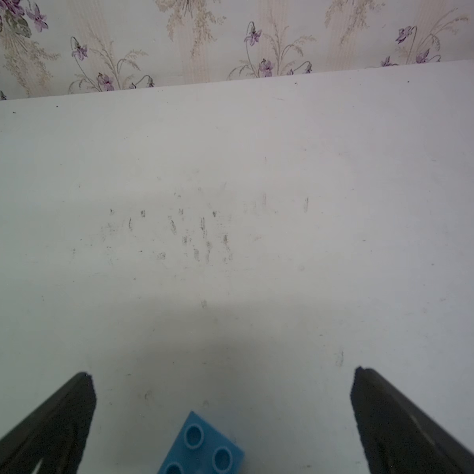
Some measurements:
(1) How far should you strafe to line up with the blue brick? Tell me briefly.
Solution: Close to 0.4 inches to the left.
(2) in my own camera frame should I move up or down so I'm pointing straight at the blue brick
Answer in a sentence.
Solution: That's a move down.
(3) how far in front of the tool tip is the blue brick, along the approach
Answer in a sentence.
Solution: The blue brick is 0.2 inches ahead.
